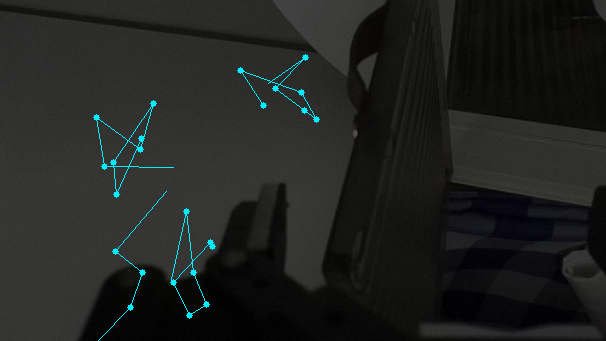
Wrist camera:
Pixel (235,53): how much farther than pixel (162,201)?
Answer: That's about 19.6 centimeters.
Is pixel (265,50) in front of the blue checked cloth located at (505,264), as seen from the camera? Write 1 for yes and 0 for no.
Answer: 0
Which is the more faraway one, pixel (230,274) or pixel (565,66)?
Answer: Farther: pixel (565,66)
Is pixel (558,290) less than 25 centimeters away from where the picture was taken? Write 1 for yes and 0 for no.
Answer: 0
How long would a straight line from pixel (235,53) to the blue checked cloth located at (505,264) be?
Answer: It's about 67.2 centimeters.
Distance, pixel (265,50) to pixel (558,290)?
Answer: Roughly 68.3 centimeters.
